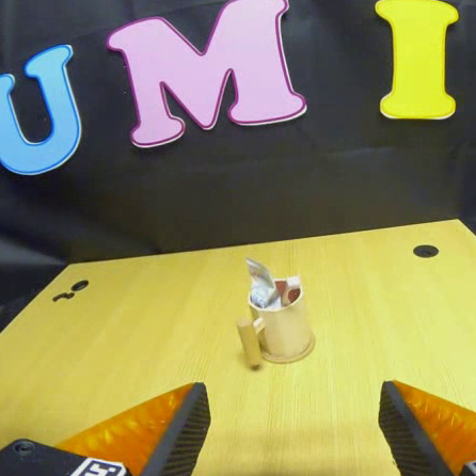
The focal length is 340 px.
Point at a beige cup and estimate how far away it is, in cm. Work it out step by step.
Pixel: (273, 334)
Edge pixels: (241, 340), (308, 322)
Span in the image = √((308 - 241)² + (340 - 322)²) = 69 px
Actual span ≈ 9.6 cm
Depth = focal length × actual span / span in the image = 340 × 9.6 / 69 = 47.3 cm
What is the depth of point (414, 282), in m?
0.583
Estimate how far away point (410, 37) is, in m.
0.519
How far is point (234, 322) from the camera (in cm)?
57.3
